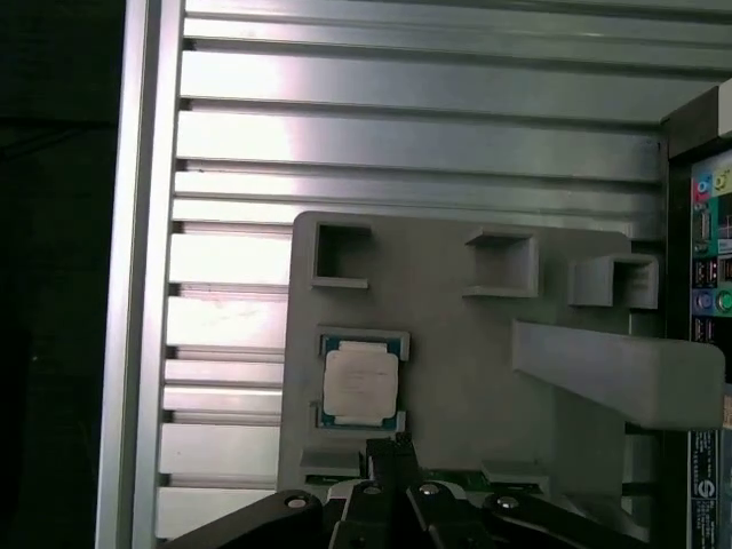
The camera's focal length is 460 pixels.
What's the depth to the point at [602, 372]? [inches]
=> 7.0 in
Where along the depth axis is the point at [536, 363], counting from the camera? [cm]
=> 25.2 cm
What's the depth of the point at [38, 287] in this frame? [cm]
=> 110.2 cm
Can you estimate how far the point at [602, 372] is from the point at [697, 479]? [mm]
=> 171 mm
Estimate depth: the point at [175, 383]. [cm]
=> 28.7 cm
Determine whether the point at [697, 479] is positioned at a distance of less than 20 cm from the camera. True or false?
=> False
